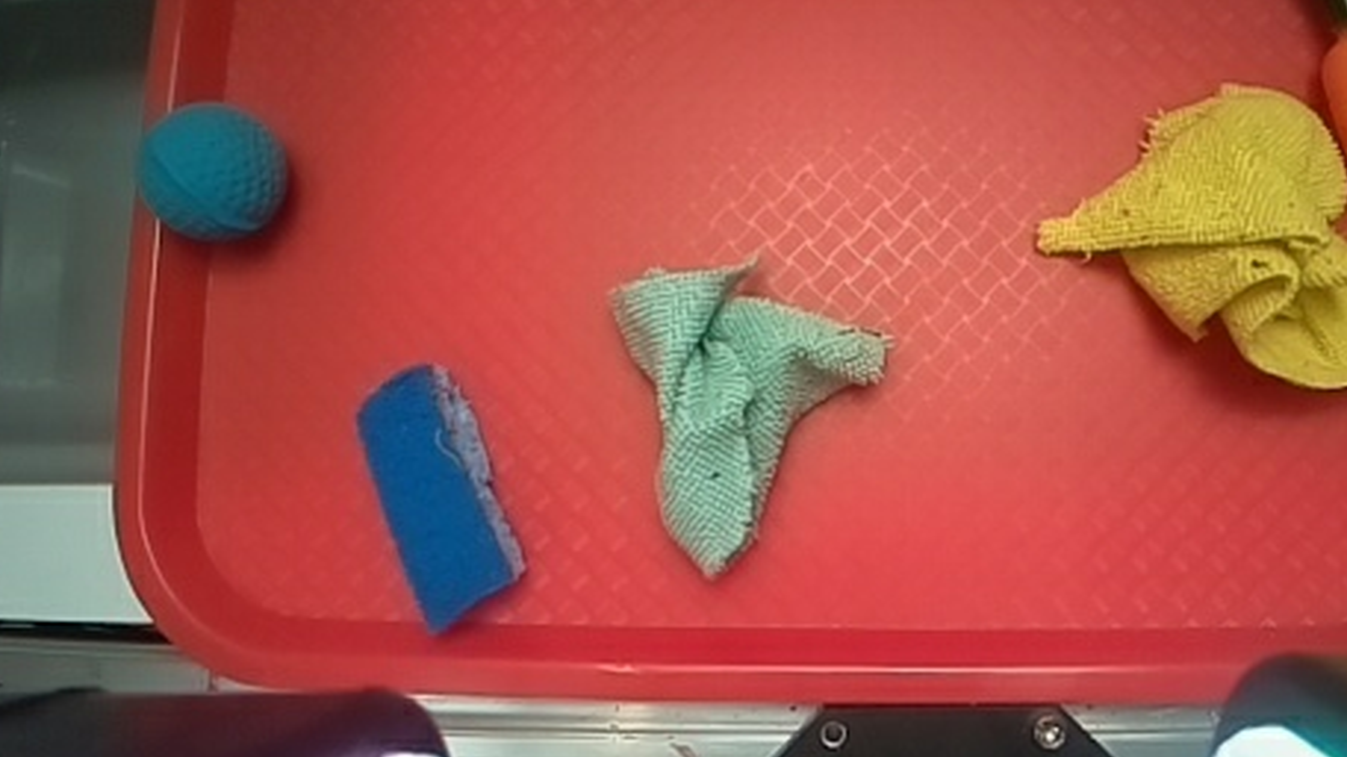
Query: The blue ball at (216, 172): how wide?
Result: About 4.4 cm.
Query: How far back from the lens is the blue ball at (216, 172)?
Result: About 28.9 cm.
